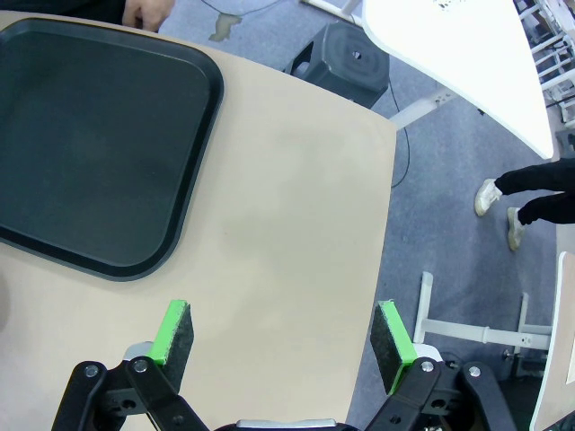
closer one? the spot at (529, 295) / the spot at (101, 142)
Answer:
spot at (101, 142)
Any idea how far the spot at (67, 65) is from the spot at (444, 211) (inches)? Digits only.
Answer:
63.7
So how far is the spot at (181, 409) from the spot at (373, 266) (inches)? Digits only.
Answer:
13.2
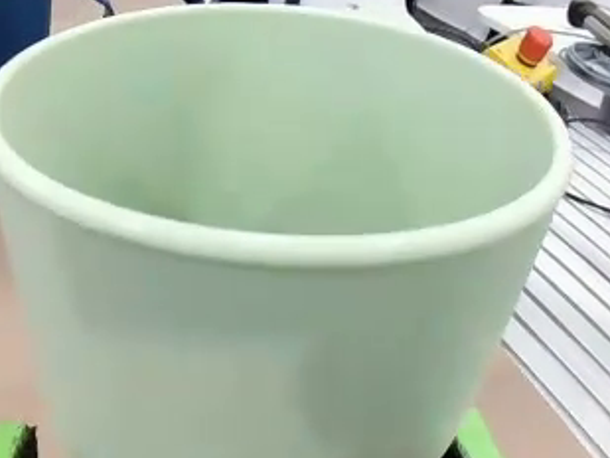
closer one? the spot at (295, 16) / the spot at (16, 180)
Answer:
spot at (16, 180)
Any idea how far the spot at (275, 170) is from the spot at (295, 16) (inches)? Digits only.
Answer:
1.2
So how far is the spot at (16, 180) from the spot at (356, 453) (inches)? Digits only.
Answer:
2.1
